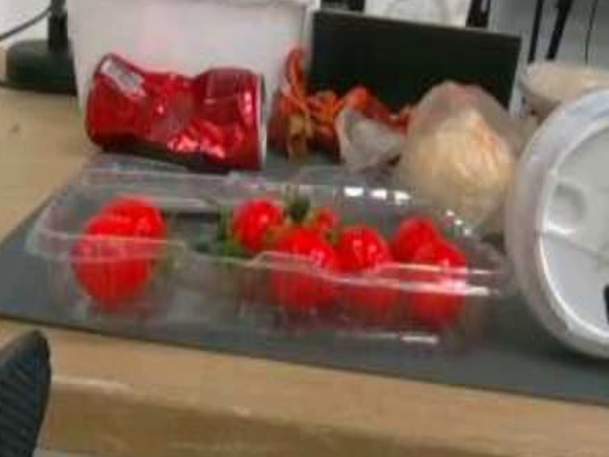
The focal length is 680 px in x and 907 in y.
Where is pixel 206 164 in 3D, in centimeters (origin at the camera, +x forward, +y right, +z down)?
(44.2, -6.4, -3.0)

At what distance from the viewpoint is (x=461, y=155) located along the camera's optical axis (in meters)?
0.40

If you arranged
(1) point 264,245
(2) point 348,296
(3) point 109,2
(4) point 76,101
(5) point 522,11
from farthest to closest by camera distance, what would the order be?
(5) point 522,11, (4) point 76,101, (3) point 109,2, (1) point 264,245, (2) point 348,296

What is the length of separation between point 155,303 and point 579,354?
177mm

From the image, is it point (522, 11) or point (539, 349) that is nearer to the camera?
point (539, 349)

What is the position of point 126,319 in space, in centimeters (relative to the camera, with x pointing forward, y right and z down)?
(25.5, -6.8, 2.7)

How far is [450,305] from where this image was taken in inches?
10.37

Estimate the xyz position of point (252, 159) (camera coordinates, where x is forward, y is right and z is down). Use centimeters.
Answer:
(44.7, -3.5, -3.3)

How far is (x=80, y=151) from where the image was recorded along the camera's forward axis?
0.47 m

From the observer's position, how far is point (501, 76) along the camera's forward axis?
2.382 feet

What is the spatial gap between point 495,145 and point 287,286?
20.2 cm

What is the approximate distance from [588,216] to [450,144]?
138 mm

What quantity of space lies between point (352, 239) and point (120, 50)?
0.915 feet

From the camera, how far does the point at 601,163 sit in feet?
0.88

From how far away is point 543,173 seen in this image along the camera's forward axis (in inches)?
10.62

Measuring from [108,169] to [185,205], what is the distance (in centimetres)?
7.9

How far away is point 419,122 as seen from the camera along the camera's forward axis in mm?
423

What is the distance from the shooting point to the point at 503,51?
721 mm

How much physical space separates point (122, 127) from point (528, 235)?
0.922 feet

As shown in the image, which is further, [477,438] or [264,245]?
[264,245]

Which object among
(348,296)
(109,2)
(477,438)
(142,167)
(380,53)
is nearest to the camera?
(477,438)

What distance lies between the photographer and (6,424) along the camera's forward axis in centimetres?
9.3

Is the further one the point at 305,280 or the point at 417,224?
the point at 417,224
